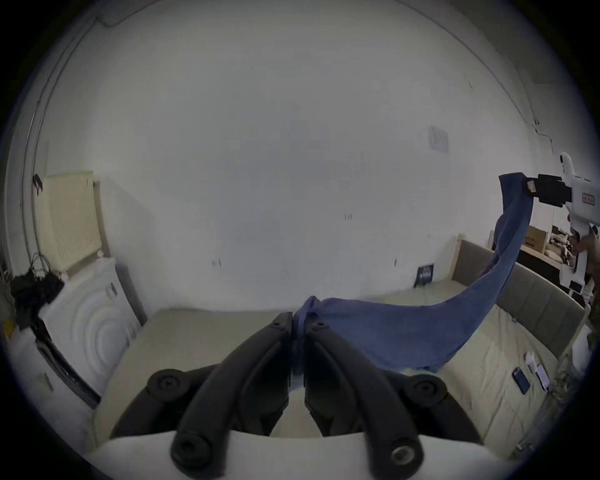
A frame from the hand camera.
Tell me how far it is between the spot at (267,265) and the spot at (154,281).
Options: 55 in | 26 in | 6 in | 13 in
26 in

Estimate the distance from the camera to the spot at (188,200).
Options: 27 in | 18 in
27 in

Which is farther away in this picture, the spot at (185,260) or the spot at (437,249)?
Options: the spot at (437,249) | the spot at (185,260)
the spot at (437,249)

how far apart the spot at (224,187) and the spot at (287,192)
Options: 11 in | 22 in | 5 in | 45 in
11 in

